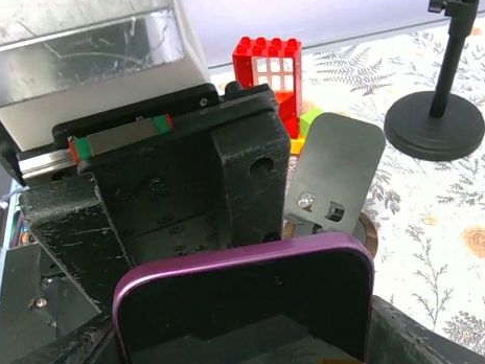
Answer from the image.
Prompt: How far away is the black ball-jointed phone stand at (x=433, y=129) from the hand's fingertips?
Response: 44.3 cm.

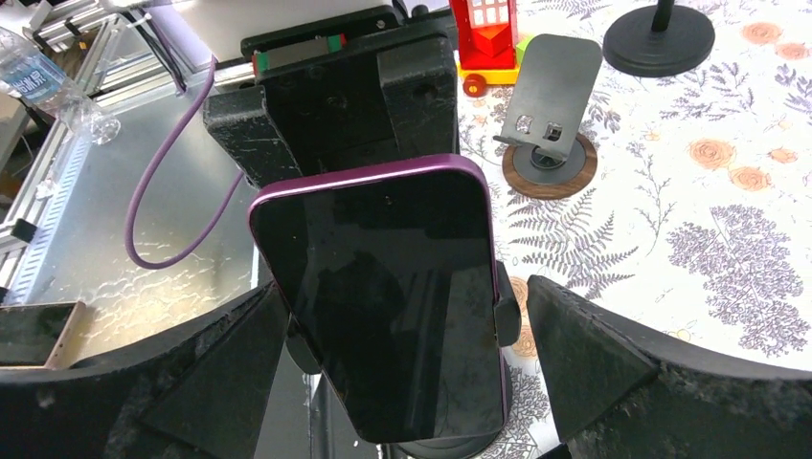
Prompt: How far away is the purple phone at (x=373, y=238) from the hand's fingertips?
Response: 3.4 cm.

